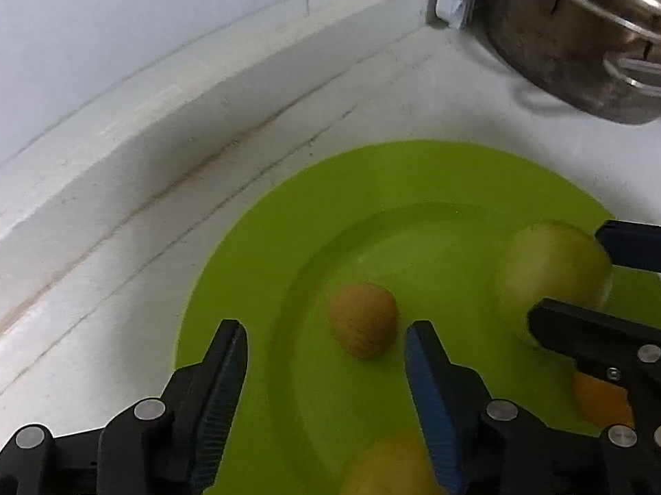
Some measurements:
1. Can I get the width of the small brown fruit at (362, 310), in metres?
0.026 m
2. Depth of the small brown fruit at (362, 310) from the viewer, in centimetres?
15.3 cm
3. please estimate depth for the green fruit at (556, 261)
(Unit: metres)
0.131 m
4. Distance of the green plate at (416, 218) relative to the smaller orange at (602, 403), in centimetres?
11.6 cm
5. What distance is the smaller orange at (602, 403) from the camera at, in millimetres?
119 mm
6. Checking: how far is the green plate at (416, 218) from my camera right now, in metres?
0.191 m
